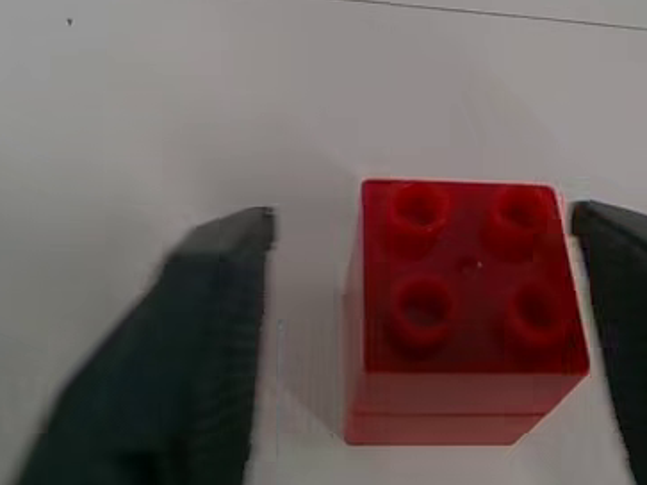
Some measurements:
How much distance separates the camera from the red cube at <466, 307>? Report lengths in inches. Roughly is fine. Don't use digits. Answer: Four inches.
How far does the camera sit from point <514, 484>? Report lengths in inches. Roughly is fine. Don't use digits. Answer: Five inches.
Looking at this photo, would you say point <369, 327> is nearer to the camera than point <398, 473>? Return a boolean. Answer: True
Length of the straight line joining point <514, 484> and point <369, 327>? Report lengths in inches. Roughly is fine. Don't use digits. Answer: Two inches.
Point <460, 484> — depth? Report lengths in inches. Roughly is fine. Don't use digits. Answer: Five inches.
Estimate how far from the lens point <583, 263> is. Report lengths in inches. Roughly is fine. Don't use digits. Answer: Four inches.
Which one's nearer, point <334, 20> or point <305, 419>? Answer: Point <305, 419>.
